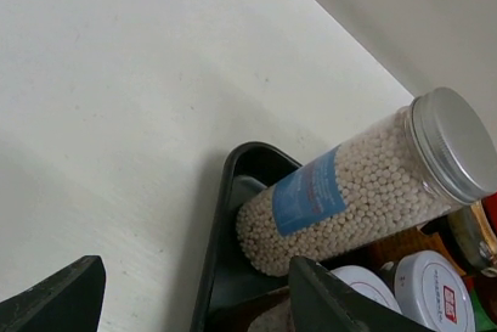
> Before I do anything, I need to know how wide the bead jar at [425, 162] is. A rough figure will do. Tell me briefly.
Probably around 2 in.
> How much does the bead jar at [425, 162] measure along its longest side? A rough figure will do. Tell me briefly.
Estimated 6 in.
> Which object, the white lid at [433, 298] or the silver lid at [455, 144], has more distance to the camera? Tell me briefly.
Probably the white lid.
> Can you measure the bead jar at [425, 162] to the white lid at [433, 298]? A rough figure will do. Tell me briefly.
~3 in
